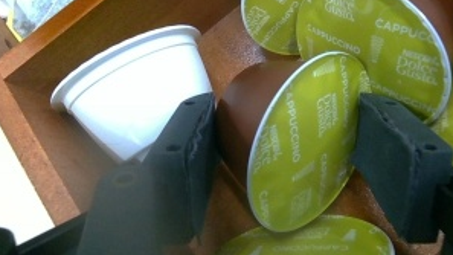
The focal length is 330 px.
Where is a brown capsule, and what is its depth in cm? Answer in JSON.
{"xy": [295, 138], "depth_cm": 7.9}
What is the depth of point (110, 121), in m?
0.10
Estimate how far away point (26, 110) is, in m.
0.09
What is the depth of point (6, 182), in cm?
14.1
